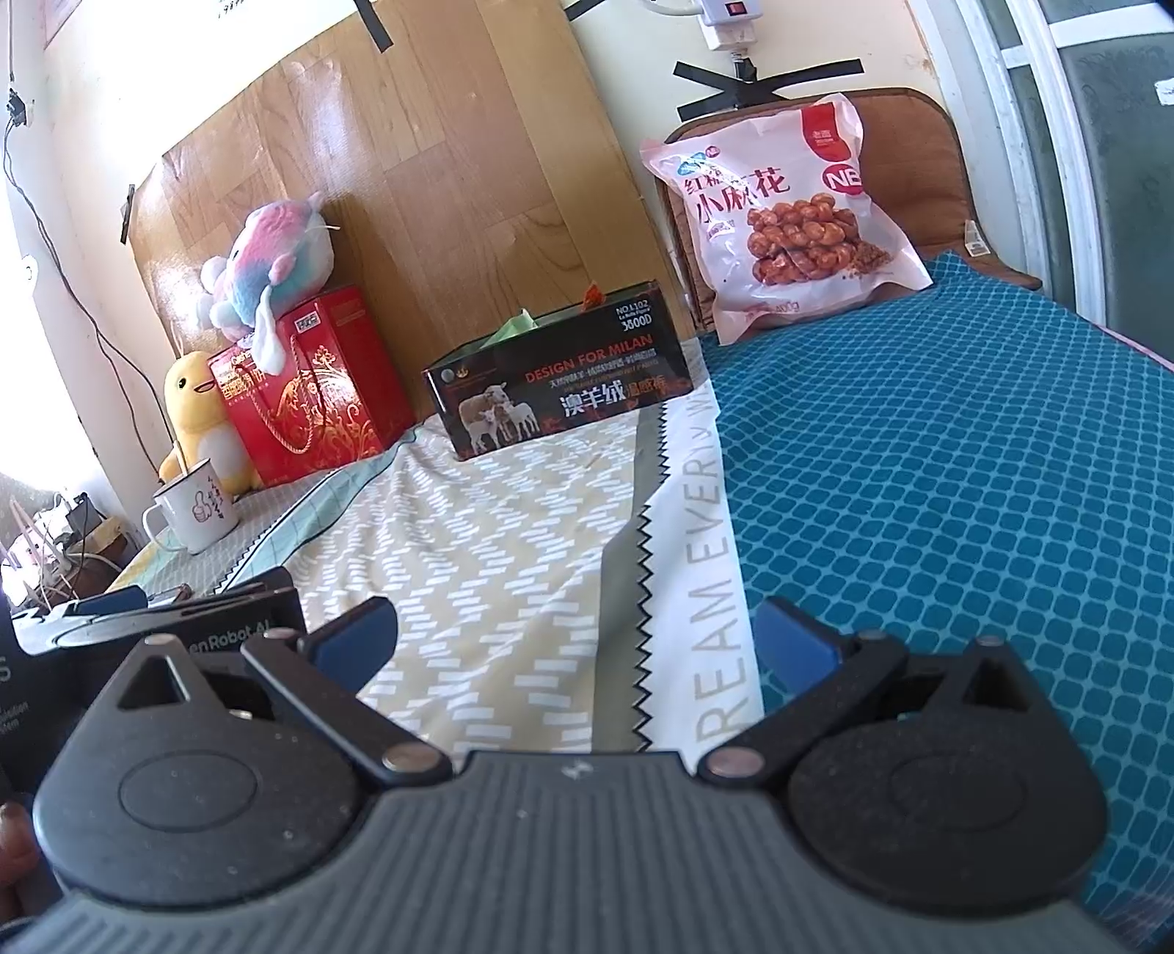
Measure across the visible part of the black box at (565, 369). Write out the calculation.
Physical size ≈ 20.2 cm
Endpoints: (438, 410), (676, 334)
Size in pixels = √((676 − 438)² + (410 − 334)²) = 250 px
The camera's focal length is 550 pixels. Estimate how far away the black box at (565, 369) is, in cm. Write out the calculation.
Depth = focal length × physical size ÷ size in pixels = 550 × 20.2 ÷ 250 = 44.4 cm
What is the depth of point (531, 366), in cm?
42.1
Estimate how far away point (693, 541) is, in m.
0.244
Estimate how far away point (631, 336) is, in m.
0.404
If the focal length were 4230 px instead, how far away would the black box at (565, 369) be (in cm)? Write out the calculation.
Depth = focal length × physical size ÷ size in pixels = 4230 × 20.2 ÷ 250 = 341.8 cm
